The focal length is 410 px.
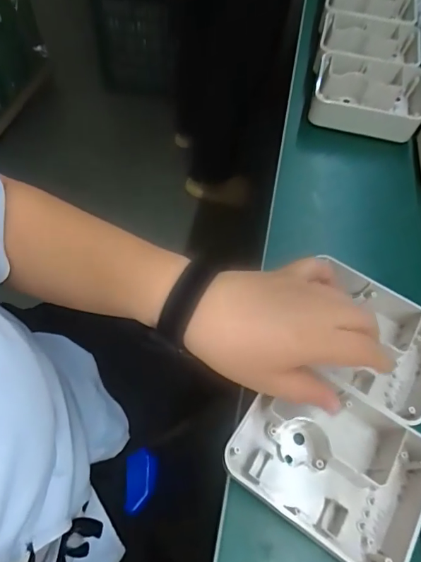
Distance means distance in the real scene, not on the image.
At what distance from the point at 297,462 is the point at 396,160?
0.358m

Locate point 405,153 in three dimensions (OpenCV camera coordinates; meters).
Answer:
(0.232, -0.153, 0.496)

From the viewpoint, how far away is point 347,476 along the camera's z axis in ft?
1.092

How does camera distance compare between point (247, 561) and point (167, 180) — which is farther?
point (167, 180)

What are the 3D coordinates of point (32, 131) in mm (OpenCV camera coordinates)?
(-615, -515, 1358)

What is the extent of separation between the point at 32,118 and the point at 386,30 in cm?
117.7

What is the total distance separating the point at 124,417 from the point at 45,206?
0.817 ft

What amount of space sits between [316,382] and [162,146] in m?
1.307

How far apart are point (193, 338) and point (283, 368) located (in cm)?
6.3

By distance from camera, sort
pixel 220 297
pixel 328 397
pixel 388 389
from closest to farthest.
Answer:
pixel 220 297, pixel 328 397, pixel 388 389

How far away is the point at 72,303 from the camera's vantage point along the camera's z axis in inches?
13.64

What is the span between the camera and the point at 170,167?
1.497 m

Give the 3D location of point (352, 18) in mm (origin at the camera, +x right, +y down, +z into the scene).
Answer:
(191, -355, 543)

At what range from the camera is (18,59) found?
3.950 feet

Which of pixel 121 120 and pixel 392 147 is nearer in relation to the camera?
pixel 392 147

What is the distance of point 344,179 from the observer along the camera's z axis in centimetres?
49.0

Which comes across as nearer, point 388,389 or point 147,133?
point 388,389

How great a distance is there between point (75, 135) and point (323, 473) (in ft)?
4.649

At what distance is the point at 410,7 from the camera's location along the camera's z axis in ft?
1.886

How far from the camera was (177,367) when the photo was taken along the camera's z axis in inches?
25.06

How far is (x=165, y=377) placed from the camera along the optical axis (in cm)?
64.3

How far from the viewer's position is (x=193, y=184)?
1.296 meters

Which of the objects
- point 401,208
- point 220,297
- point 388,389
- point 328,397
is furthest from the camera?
point 401,208
